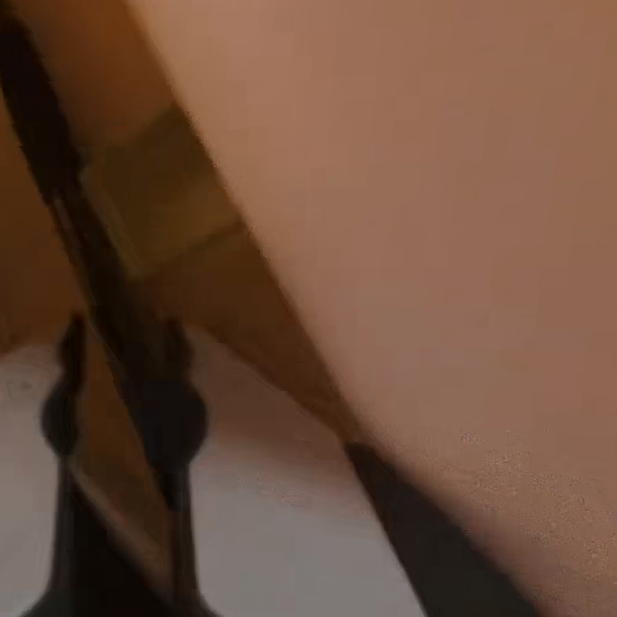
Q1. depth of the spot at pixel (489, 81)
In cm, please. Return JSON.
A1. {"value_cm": 8.7}

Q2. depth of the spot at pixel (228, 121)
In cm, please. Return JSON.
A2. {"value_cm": 9.7}

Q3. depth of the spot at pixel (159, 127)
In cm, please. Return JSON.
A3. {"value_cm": 13.3}

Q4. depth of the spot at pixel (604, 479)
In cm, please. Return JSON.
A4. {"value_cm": 9.0}

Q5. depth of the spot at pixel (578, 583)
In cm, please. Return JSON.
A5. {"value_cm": 9.3}

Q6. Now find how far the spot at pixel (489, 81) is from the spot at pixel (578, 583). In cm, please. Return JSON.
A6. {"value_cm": 6.4}

